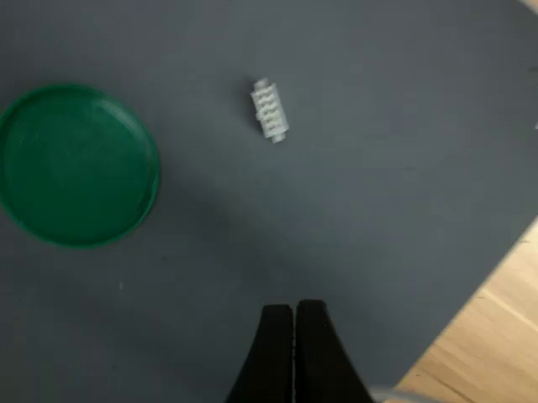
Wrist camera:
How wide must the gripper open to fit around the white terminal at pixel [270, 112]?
15 millimeters
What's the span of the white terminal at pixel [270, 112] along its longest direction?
32 millimeters
